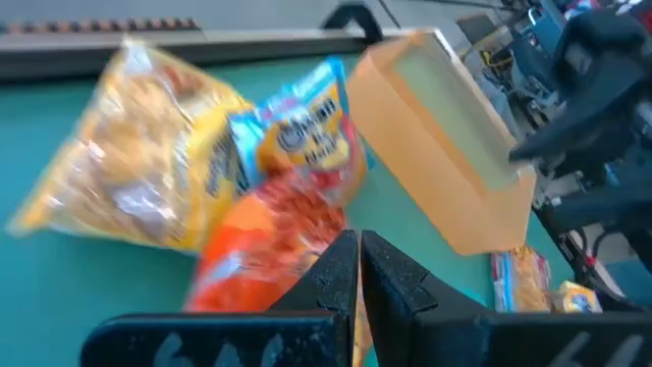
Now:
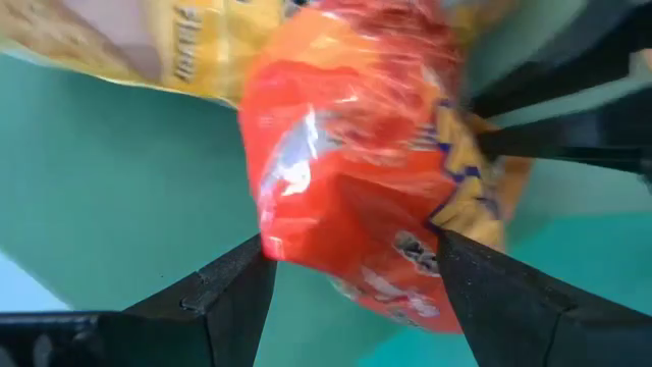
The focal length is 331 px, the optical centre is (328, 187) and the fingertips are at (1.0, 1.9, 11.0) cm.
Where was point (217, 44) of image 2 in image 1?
[199, 220]
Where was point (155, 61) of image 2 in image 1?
[162, 230]
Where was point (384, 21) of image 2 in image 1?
[286, 204]
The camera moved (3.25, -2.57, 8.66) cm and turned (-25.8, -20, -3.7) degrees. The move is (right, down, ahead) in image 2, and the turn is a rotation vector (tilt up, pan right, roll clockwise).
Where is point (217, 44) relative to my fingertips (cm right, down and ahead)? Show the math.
Match in image 1: (199, 220)
Lens distortion: small
With the camera's turn undone = (199, 220) rotated by (25.8, 20, 3.7) degrees = (321, 63)
Parallax in x = 321 - 217 = 104 px
Pixels from centre = 321 - 328 = -7 px
Depth = (focal length * move right - pixels from centre * move ahead) / parallax = (331 * 3.25 - (-7) * 8.66) / 104 = (1075.75 - (-60.62)) / 104 = 1136.37 / 104 = 10.9 cm
Right of the camera = (x - centre x) * depth / focal length = (217 - 328) * 10.9 / 331 = -3.7 cm
Down from the camera = (y - centre y) * depth / focal length = (44 - 187) * 10.9 / 331 = -4.7 cm
Offset = (right, down, depth) - fingertips = (-3.7, -4.7, 10.9) - (1.0, 1.9, 11.0) = (-4.7, -6.6, -0.1) cm
Is that point where the fingertips would close? no
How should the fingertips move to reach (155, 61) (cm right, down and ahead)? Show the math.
Match in image 1: (162, 230)
Lens distortion: small
With the camera's turn undone = (162, 230) rotated by (25.8, 20, 3.7) degrees = (289, 72)
Parallax in x = 289 - 155 = 134 px
Pixels from centre = 289 - 328 = -39 px
Depth = (focal length * move right - pixels from centre * move ahead) / parallax = (331 * 3.25 - (-39) * 8.66) / 134 = (1075.75 - (-337.74)) / 134 = 1413.49 / 134 = 10.5 cm
Right of the camera = (x - centre x) * depth / focal length = (155 - 328) * 10.5 / 331 = -5.5 cm
Down from the camera = (y - centre y) * depth / focal length = (61 - 187) * 10.5 / 331 = -4.0 cm
Offset = (right, down, depth) - fingertips = (-5.5, -4.0, 10.5) - (1.0, 1.9, 11.0) = (-6.5, -5.9, -0.5) cm
Is that point where the fingertips would close? no
